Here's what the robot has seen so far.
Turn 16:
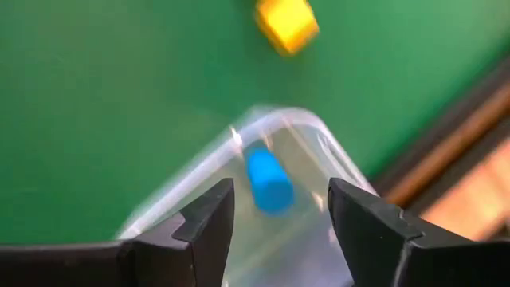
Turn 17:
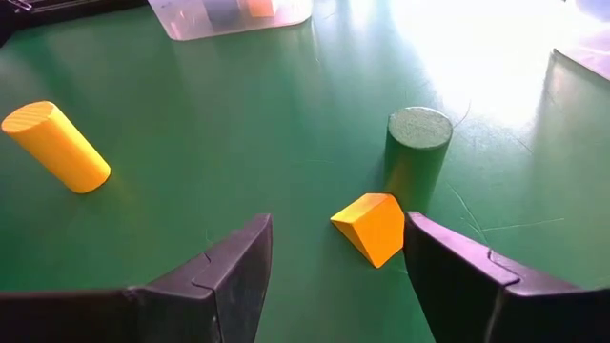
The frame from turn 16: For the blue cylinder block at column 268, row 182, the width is 1.1 in.
